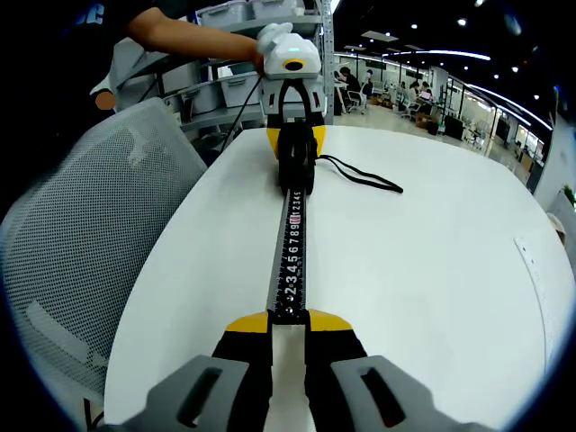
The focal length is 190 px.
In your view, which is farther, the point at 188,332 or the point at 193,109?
the point at 193,109

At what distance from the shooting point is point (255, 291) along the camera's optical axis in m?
0.157

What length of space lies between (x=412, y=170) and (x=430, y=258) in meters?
0.211

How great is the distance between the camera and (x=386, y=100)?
14.340 feet

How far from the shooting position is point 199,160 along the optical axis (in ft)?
1.089

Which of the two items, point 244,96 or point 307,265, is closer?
point 307,265

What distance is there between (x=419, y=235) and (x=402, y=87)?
6.136 m

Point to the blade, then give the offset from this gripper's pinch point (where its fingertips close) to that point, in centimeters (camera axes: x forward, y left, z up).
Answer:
[290,261], offset (3.3, 0.5, 2.9)

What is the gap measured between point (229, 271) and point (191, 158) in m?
0.258

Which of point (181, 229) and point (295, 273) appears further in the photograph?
point (181, 229)

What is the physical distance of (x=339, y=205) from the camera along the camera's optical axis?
23.3cm

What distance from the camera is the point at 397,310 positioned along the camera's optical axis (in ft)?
0.436

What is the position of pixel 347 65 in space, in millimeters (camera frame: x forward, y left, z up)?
(4006, -1673, 4675)

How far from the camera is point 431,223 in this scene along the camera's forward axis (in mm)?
203

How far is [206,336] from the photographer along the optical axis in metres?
0.125

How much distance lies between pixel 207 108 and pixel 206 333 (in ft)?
4.629

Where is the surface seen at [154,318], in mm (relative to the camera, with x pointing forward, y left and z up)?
(131, 132, -92)

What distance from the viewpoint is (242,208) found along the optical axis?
0.239m
